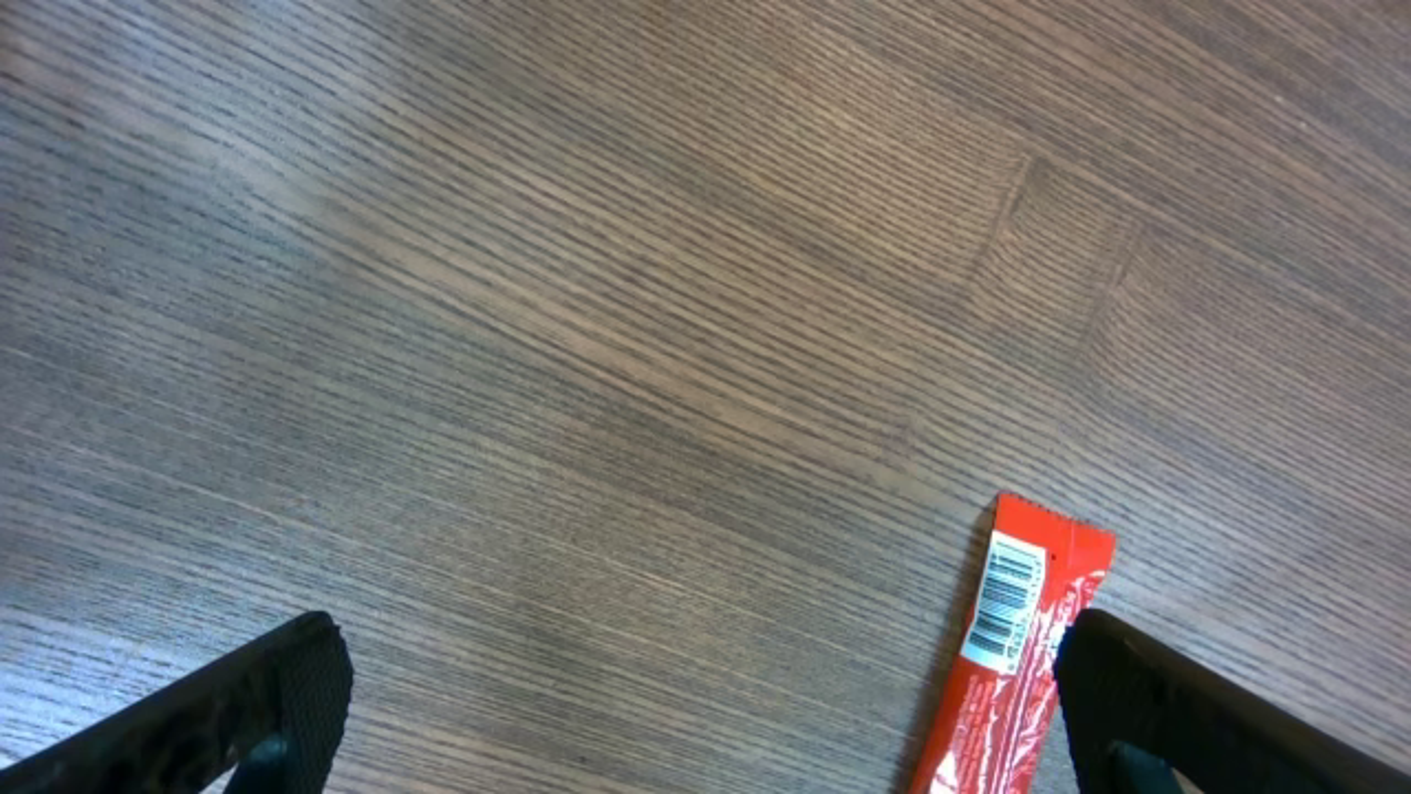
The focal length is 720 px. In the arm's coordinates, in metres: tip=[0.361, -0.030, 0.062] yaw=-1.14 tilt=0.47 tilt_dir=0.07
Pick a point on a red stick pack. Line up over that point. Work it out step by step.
Red stick pack: pixel (1050, 554)
Where the gripper would land: (649, 535)
Offset right in the picture ≈ 0.102 m
Offset up in the picture ≈ -0.007 m
Picture right, in the arm's axes = (cos(yaw), sin(yaw)) = (cos(-1.14), sin(-1.14)) = (0.418, -0.909)
Picture up, in the arm's axes = (-sin(yaw), cos(yaw)) = (0.909, 0.418)
Move = offset right × picture right + offset up × picture up = 0.102 × (0.418, -0.909) + (-0.007) × (0.909, 0.418) = (0.036, -0.096) m
Target = tip + move = (0.361, -0.030) + (0.036, -0.096) = (0.397, -0.126) m
Distance to move = √(0.036² + (-0.096)²) = 0.103 m
Lined up before moving (within 0.02 m)? 0.103 ≥ 0.02, so no
